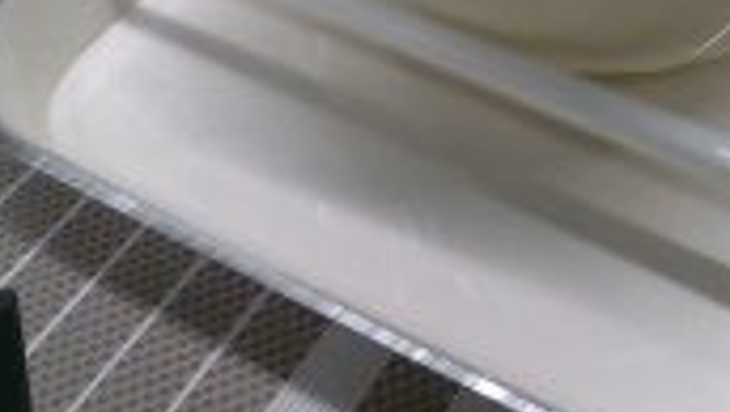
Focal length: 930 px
Where along the depth axis is the plate @ (x=396, y=269), counting from the camera? Use cm. Just the number.
14.6
Where along the depth axis is the point at (x=61, y=239), counting from the camera? Use cm. Just the number.
15.7
Where along the depth axis is the point at (x=210, y=19), counting from the camera? Use cm. Just the number.
18.3
Where along the depth axis is the point at (x=659, y=218), counting from the camera? Use cm. Just the number.
14.9
Where along the depth axis is the point at (x=163, y=91), counting from the camera? Use cm. Just the number.
17.2
Where along the depth axis is the point at (x=664, y=392), counting from the camera? Use cm. Just the number.
13.1
